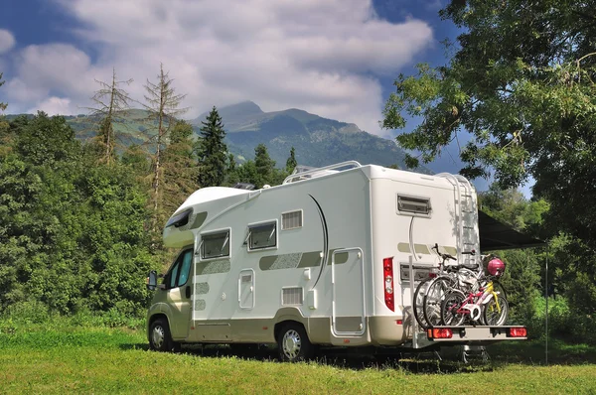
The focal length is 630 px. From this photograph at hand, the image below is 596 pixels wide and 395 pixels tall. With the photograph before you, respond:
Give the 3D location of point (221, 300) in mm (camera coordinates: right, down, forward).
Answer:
(-1439, 1922, 11789)

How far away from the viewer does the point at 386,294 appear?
9062 millimetres

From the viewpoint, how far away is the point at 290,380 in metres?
7.86

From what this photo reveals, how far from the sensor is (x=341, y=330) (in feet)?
31.2

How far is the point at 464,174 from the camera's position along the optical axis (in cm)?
1438

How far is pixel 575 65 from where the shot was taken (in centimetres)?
1134

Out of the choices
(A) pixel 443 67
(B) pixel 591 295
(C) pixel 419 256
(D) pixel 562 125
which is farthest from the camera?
(B) pixel 591 295

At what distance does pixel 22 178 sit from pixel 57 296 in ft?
17.3

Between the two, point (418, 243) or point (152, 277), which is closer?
point (418, 243)

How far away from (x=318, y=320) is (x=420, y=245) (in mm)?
1967

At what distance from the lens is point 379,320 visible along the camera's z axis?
29.4 feet

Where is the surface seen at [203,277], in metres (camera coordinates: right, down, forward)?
(-1.85, 1.56, 12.32)

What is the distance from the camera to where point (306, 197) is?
34.1ft

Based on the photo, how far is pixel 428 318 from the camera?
347 inches

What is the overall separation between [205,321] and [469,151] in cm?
664

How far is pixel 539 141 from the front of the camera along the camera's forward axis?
12.3 meters

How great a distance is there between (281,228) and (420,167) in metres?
5.89

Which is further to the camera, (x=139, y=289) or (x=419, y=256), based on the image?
(x=139, y=289)

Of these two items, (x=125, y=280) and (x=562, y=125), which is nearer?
(x=562, y=125)

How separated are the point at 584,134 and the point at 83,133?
3403 centimetres

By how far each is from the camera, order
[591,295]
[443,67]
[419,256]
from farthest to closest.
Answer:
[591,295]
[443,67]
[419,256]

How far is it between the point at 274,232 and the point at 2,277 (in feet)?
63.1

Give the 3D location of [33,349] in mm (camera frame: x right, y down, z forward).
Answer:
(-5458, 3144, 13000)
